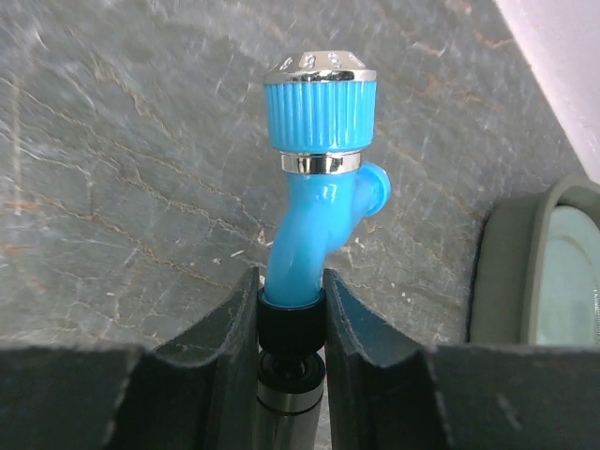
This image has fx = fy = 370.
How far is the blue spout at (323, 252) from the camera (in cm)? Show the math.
True size ≈ 4.3 cm
Edge pixels: (313, 302), (340, 175)
Size in pixels = √((340 - 313)² + (302 - 175)²) = 130 px
Depth = focal length × true size / size in pixels = 370 × 4.3 / 130 = 12.2 cm
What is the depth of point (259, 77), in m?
0.217
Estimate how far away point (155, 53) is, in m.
0.187
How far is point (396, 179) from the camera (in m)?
0.273
